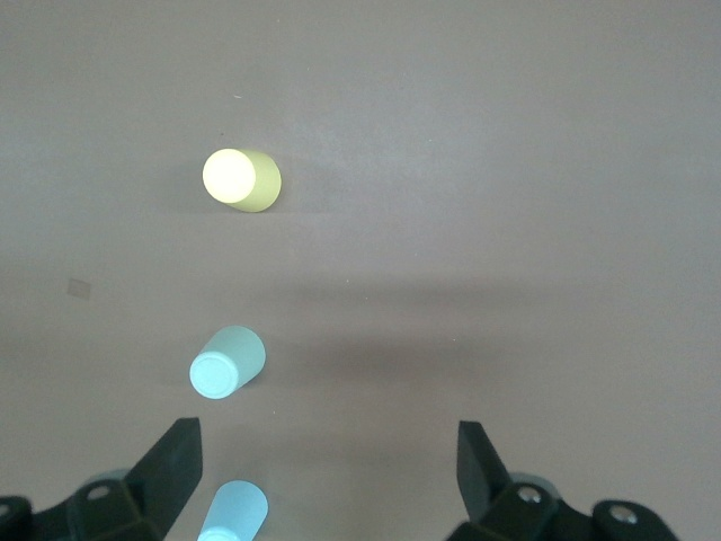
(1) Compared to 30 mm, is the light blue cup at (231, 360) wider?
Solution: yes
(2) Whats the length of the light blue cup at (231, 360)
Solution: 98 mm
